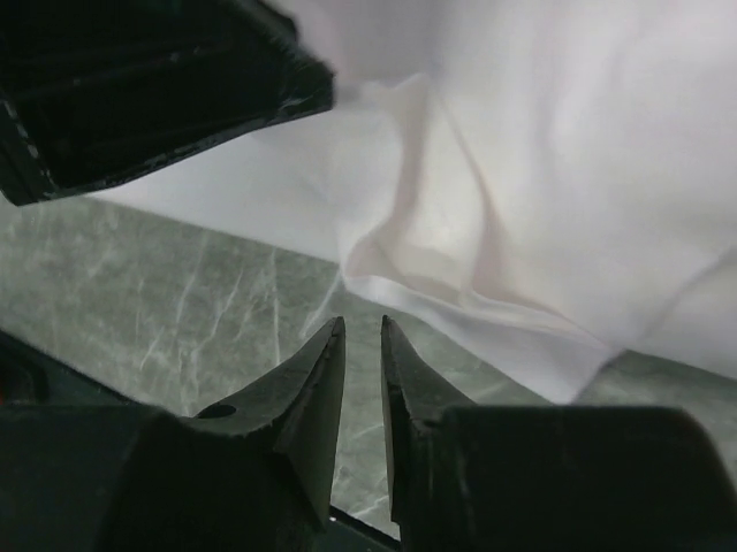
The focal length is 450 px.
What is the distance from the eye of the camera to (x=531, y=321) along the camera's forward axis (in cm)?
18.4

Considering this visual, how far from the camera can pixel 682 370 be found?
163 millimetres

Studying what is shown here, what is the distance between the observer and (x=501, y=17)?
0.160 m

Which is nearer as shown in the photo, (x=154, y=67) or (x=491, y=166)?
(x=154, y=67)

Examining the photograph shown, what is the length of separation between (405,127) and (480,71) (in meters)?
0.036

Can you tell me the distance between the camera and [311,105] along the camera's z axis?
0.134 meters

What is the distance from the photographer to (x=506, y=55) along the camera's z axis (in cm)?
16.3

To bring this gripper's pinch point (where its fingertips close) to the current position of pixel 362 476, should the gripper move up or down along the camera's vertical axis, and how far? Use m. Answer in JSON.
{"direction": "down", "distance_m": 0.094}

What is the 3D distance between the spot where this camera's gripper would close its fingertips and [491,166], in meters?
0.082

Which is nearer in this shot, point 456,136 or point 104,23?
point 104,23

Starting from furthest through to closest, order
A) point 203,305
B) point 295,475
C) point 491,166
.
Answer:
point 203,305 → point 491,166 → point 295,475

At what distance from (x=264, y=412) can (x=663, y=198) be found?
147 millimetres

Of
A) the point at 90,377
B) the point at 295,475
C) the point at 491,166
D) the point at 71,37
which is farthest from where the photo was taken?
the point at 90,377

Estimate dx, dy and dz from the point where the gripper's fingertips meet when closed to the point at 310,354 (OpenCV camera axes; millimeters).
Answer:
(-11, 1, -40)

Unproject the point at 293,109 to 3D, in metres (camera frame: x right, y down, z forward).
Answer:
(-0.025, -0.048, 0.132)

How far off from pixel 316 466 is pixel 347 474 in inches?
7.27

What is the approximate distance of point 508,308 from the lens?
0.184 meters

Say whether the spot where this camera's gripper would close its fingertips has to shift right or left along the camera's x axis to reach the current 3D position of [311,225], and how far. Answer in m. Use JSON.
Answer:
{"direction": "left", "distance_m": 0.027}

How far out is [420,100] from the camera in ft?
0.593

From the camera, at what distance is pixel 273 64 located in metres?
0.122

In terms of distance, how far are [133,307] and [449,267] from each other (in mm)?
228

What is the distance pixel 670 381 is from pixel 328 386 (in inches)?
5.33

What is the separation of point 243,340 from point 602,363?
18.8 centimetres

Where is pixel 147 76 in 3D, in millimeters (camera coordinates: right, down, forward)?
(-55, -48, 108)

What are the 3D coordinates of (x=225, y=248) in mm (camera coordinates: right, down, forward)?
(-85, -14, 252)

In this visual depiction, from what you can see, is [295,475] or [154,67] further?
[154,67]

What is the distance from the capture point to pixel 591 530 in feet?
0.094
